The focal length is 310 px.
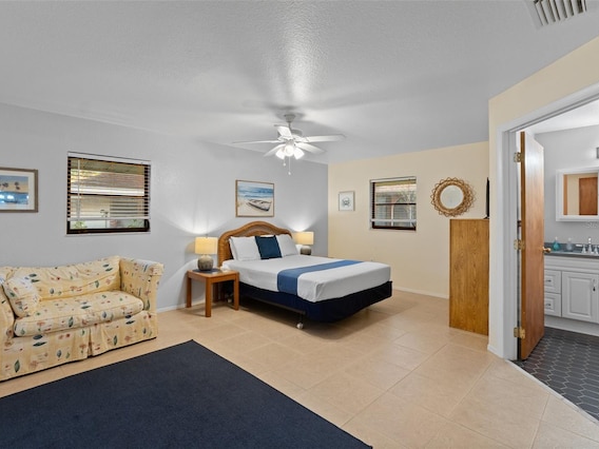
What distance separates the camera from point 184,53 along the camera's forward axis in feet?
7.28

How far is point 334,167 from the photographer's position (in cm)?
685

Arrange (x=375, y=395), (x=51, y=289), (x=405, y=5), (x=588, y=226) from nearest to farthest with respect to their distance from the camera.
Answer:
(x=405, y=5) → (x=375, y=395) → (x=51, y=289) → (x=588, y=226)

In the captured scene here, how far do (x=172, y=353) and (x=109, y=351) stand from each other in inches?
25.1

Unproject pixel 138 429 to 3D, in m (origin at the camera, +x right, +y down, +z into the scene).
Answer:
(-1.02, 1.30, 1.93)

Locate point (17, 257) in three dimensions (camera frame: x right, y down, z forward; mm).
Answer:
(-3005, 354, 3199)

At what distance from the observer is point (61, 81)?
2662mm

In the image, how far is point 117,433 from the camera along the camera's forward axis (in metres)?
1.89

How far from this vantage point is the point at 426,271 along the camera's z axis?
544cm

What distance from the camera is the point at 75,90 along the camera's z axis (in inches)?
112

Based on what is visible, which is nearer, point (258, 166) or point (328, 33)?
point (328, 33)

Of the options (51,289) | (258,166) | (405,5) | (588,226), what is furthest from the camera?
(258,166)

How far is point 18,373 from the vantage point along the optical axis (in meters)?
2.49

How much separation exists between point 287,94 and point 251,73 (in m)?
0.51

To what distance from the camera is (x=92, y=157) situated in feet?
12.3

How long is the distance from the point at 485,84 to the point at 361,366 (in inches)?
107

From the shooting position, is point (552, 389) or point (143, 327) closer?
point (552, 389)

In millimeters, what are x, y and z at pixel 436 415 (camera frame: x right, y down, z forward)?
(904, 1273, 2125)

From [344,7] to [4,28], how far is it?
83.6 inches

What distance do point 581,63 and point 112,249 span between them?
4828mm

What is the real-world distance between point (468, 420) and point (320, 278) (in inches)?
72.2

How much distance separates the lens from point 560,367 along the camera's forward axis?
2.87 m

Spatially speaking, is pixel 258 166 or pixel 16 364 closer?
pixel 16 364
